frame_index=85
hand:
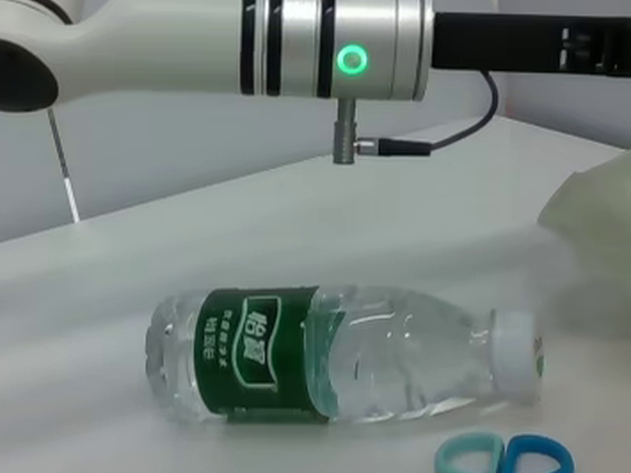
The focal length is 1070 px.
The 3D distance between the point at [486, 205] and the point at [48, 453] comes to 37 centimetres.
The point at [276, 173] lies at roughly 93 centimetres from the camera.
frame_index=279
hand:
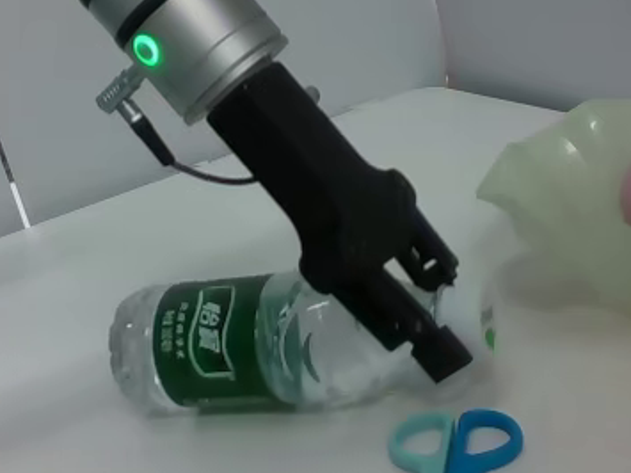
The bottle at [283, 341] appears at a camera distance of 48 centimetres.
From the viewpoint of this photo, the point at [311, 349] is 48 centimetres away.
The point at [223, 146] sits 94 centimetres from the camera.
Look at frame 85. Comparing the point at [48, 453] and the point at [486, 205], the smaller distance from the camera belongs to the point at [48, 453].
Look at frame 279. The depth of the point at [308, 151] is 41 centimetres.
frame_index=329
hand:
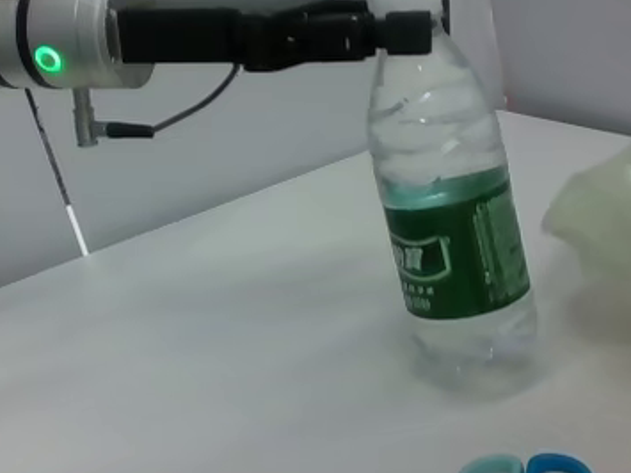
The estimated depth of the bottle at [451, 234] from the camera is 48 centimetres.
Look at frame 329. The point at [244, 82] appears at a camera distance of 91 centimetres.
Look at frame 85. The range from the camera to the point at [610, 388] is 49 centimetres.
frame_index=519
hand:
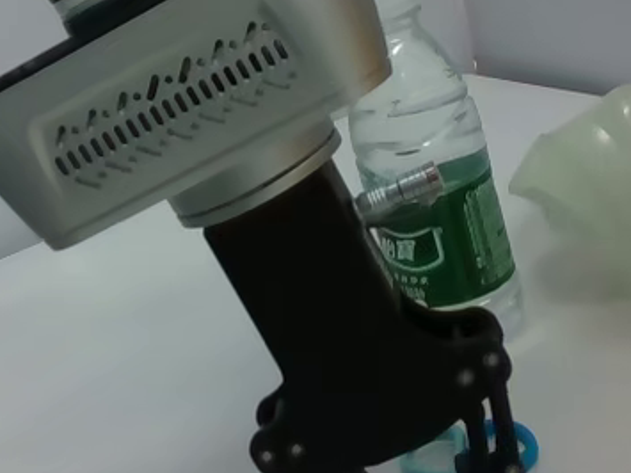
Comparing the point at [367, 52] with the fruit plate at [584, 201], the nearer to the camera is the point at [367, 52].
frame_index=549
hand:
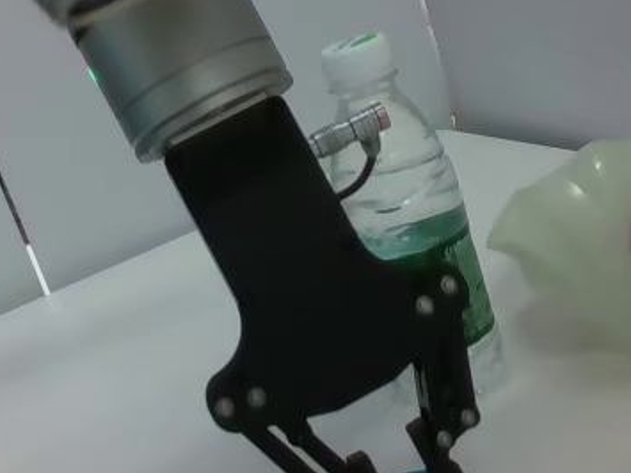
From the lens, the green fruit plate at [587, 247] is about 60 centimetres away.
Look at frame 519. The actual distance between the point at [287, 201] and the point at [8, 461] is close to 30 centimetres.
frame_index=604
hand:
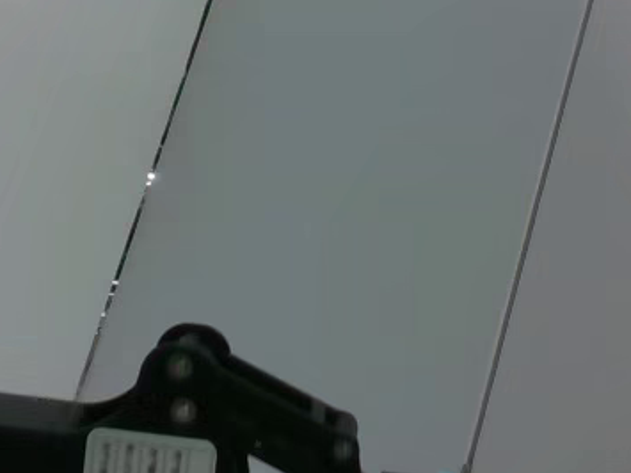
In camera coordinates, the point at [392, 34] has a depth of 76 centimetres.
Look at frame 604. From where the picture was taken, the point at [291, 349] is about 74 centimetres away.
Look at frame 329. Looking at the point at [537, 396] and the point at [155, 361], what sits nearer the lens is the point at [537, 396].
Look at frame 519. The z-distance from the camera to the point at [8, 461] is 55 centimetres.
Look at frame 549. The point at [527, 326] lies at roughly 58 centimetres from the camera.
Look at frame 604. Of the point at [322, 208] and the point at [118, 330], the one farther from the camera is the point at [118, 330].
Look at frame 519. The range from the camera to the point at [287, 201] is 31 centimetres.
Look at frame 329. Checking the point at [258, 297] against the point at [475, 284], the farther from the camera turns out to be the point at [258, 297].
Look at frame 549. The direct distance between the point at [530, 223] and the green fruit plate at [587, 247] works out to 4 centimetres.
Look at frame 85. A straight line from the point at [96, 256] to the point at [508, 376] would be 41 centimetres long.
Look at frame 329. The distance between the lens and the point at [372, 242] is 74 centimetres.
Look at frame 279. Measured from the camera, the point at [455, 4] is 95 centimetres away.
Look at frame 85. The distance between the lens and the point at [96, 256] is 79 centimetres.
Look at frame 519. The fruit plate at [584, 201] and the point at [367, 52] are 31 centimetres apart.
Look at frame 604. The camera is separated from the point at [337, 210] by 75 centimetres.
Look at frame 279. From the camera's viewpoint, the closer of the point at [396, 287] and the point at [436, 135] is the point at [396, 287].
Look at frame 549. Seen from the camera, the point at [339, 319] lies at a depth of 32 centimetres.
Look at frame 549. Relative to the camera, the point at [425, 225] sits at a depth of 50 centimetres.
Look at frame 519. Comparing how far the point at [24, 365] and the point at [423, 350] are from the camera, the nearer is the point at [423, 350].
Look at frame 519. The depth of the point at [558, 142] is 58 centimetres.
